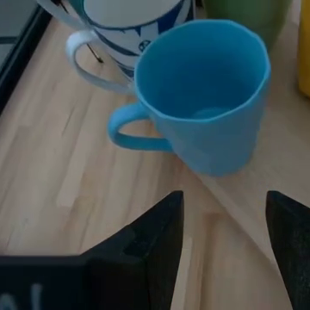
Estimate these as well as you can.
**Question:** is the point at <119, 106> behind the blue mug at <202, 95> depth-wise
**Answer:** yes

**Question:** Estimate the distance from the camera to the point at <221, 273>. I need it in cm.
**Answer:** approximately 23.7 centimeters

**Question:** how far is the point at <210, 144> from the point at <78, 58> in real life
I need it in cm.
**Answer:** approximately 32.7 centimeters

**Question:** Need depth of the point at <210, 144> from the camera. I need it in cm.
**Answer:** approximately 17.6 centimeters

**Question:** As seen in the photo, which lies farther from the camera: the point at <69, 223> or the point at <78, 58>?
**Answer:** the point at <78, 58>

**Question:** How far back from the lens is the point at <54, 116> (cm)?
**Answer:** approximately 39.0 centimeters

